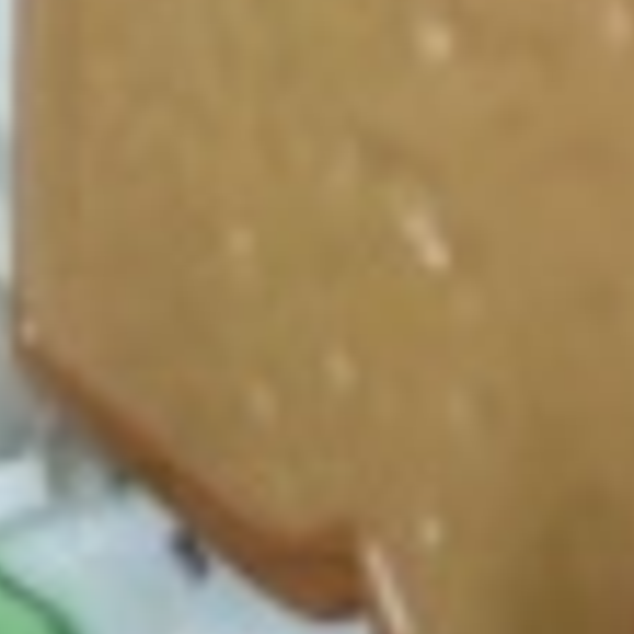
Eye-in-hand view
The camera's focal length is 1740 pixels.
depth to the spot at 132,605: 159mm.
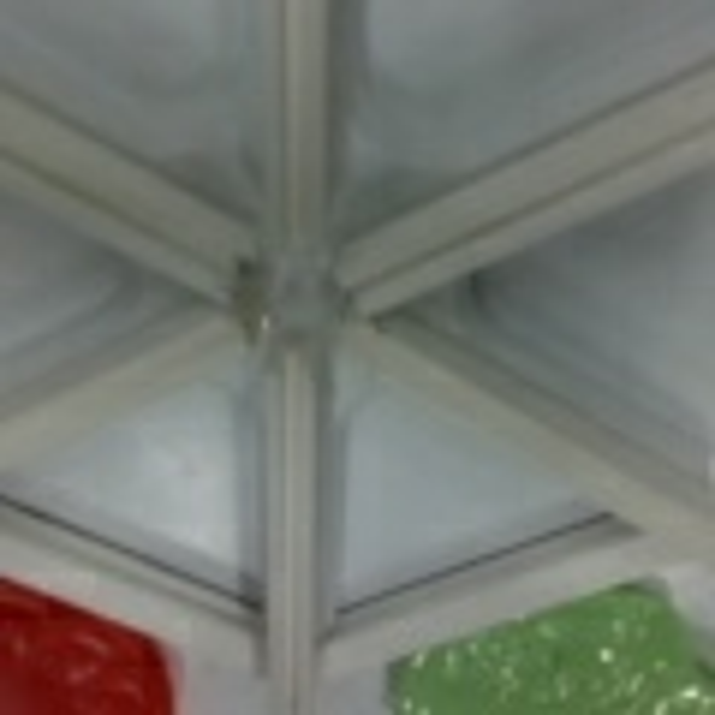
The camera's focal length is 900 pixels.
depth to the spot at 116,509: 173mm.
